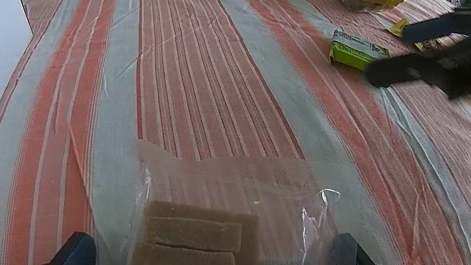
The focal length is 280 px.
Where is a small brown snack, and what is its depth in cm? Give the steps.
Position in the image: (190, 233)
Opposite edges: (146, 229), (241, 238)
Size in the image = sqrt((241 - 146)^2 + (238 - 229)^2) = 95 px
True size ≈ 3.5 cm
Depth = focal length * true size / size in the image = 280 * 3.5 / 95 = 10.3 cm
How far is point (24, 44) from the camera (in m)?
0.208
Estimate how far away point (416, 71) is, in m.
0.114
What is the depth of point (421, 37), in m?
0.171
